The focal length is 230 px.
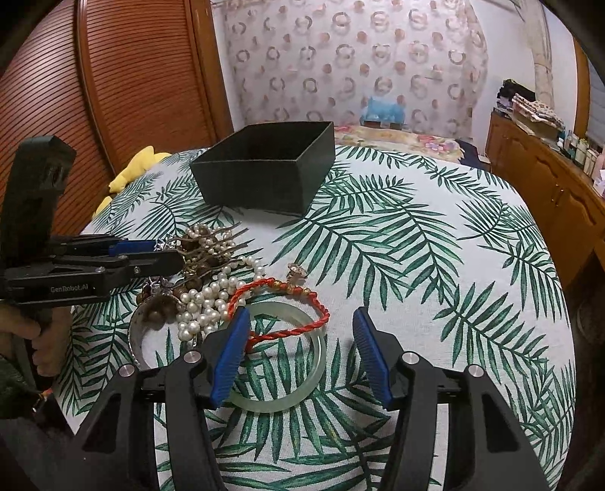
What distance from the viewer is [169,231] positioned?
234 millimetres

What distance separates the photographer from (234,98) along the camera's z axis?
75.54 inches

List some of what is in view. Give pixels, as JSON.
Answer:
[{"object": "jade bangle", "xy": [280, 355]}]

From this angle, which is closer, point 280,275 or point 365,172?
point 280,275

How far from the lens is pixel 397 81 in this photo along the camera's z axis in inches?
55.18

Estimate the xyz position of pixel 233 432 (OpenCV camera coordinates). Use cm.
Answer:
(-3.8, 10.0, 9.9)

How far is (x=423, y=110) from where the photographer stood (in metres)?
1.474

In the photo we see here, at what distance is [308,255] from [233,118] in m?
2.499

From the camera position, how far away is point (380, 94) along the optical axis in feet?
5.060

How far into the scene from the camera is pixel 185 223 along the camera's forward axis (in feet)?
0.789

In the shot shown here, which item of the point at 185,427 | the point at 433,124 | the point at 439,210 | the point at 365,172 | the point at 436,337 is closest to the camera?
the point at 185,427

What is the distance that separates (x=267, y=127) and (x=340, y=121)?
189.7 centimetres

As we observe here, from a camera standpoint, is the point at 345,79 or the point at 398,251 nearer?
the point at 398,251

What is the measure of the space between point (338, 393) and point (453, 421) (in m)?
0.070

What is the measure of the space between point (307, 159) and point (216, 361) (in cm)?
17.8

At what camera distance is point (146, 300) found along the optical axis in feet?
0.497

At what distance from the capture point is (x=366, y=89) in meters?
1.549

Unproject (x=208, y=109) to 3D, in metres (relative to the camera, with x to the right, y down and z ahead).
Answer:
(-0.569, -0.897, 1.152)
